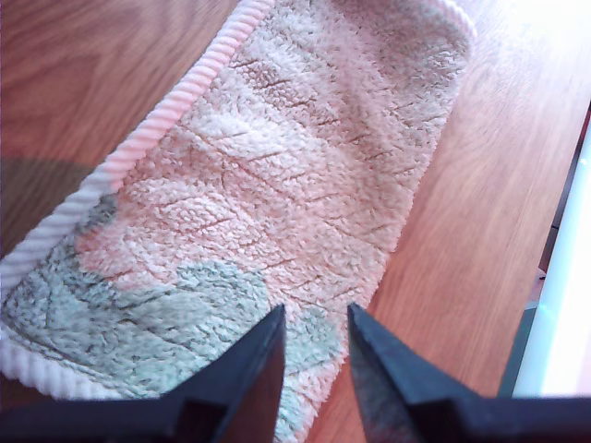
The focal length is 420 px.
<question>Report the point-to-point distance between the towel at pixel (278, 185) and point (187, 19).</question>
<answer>9.9 centimeters</answer>
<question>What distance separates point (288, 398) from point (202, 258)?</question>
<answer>7.3 centimeters</answer>
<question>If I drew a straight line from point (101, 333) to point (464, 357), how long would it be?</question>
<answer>18.8 centimeters</answer>
